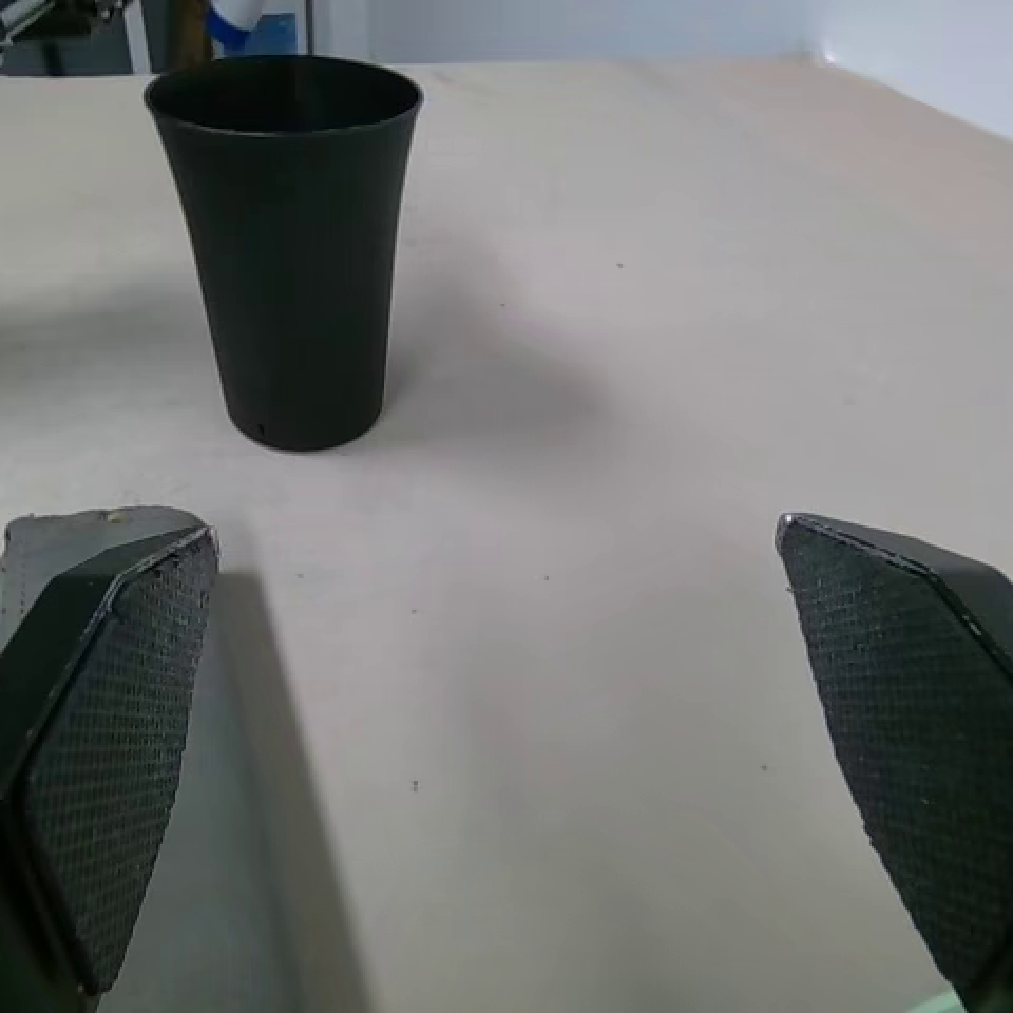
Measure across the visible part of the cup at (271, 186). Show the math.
True span ≈ 13.1 cm
Opposite edges: (240, 430), (289, 55)
Apparent span = √((289 - 240)² + (430 - 55)²) = 378 px
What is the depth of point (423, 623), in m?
0.252
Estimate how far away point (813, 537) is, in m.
0.096
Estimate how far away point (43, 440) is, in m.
0.315
